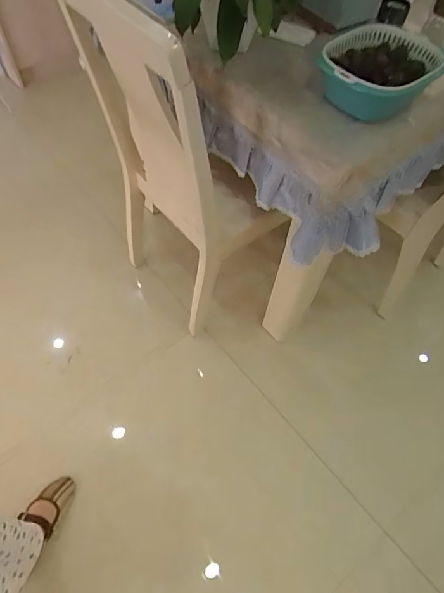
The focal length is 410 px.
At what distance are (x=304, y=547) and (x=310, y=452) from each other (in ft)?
0.767

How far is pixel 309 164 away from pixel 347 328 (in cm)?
71.9

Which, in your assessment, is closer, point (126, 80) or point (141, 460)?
point (126, 80)

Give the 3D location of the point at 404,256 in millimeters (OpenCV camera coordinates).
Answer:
(566, -125, 1280)

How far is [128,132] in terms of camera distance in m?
1.022

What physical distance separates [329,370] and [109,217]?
107.3cm

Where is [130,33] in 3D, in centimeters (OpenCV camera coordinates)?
(-14.1, -40.8, 63.1)

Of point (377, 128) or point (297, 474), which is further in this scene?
point (297, 474)

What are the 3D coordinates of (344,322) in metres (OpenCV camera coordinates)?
(0.402, 0.086, 1.352)

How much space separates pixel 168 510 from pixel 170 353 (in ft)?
1.498

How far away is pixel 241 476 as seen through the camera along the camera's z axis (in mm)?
1192

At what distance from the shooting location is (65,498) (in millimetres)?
1057

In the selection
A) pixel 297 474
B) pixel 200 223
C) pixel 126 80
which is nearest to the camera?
pixel 126 80

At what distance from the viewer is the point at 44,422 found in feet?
4.442

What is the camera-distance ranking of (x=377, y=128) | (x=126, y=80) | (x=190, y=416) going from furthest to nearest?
(x=190, y=416), (x=126, y=80), (x=377, y=128)

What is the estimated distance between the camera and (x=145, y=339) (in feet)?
4.587

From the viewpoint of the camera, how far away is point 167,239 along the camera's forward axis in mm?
1533

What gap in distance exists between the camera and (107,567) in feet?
3.536

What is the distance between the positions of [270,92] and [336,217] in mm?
307

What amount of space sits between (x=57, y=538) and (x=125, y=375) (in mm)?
476

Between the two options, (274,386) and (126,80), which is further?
(274,386)

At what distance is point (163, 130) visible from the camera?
88.9 cm

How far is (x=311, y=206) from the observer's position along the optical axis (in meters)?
0.836
